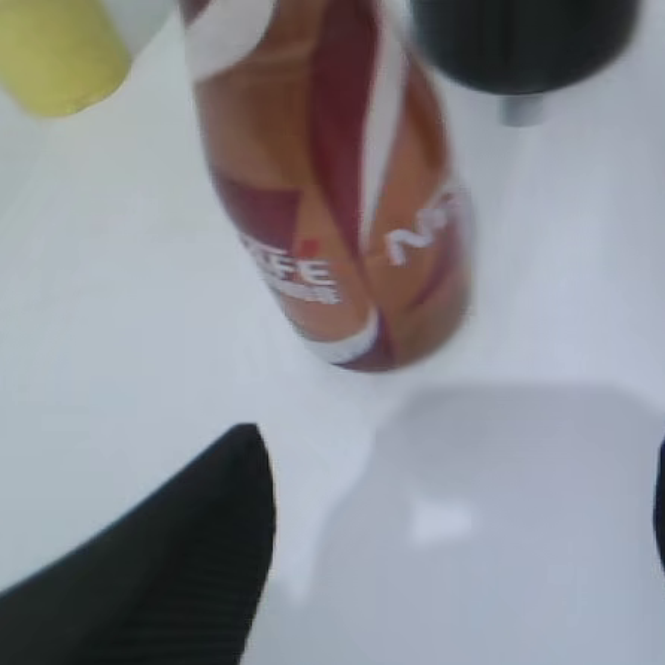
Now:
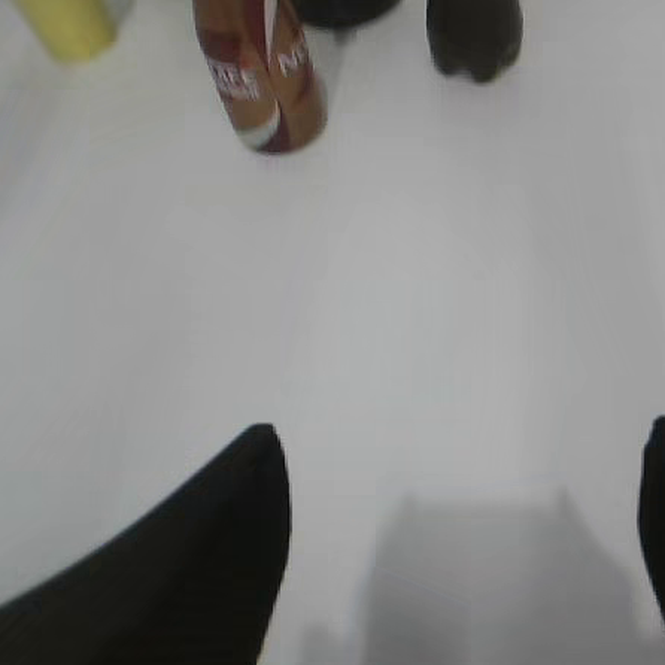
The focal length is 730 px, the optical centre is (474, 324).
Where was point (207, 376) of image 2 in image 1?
out of view
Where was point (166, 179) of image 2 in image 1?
hidden
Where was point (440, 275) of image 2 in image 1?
out of view
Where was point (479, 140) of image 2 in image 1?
out of view
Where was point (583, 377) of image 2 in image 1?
out of view
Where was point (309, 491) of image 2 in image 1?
out of view
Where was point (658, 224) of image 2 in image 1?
out of view
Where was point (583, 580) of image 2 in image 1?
out of view
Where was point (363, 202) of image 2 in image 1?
out of view
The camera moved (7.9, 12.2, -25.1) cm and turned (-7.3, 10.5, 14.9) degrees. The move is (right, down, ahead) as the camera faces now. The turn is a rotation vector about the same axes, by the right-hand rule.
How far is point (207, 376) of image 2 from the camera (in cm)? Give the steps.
Same point in image 1: out of view, so can't triangulate
Depth by eye ≈ 31.5 cm
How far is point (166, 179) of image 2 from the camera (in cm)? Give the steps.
Same point in image 1: hidden, so can't triangulate
Depth by eye ≈ 36.7 cm
